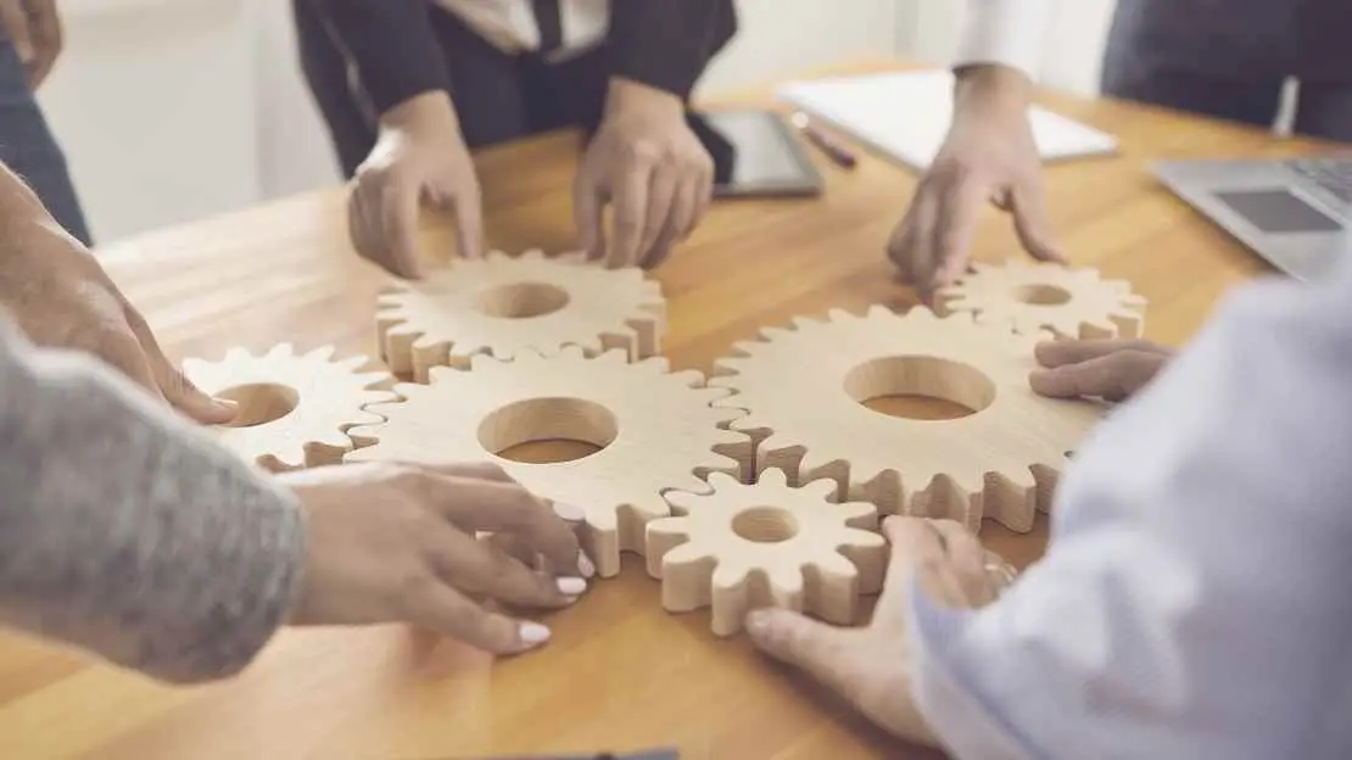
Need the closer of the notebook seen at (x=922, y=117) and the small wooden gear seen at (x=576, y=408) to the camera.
small wooden gear
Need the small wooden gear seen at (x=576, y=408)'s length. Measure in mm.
204
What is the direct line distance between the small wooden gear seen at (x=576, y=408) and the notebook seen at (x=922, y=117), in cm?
58.9
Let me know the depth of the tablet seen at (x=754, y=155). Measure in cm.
154.7
